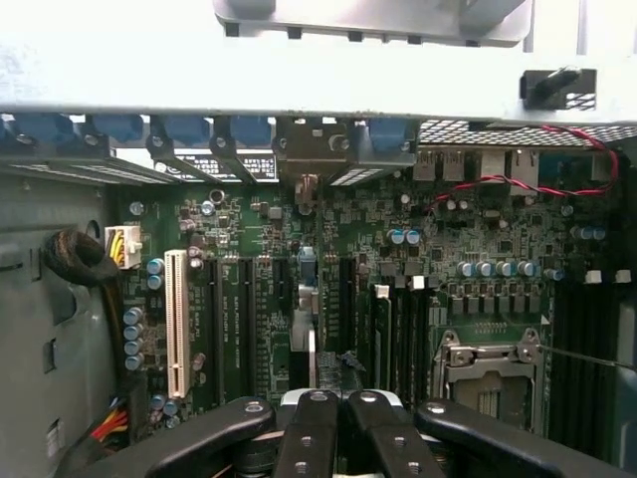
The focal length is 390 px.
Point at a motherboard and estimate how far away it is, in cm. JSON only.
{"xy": [408, 283], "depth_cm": 23.6}
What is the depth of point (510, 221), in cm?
25.0
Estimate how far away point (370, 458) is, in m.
0.084
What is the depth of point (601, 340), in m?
0.261
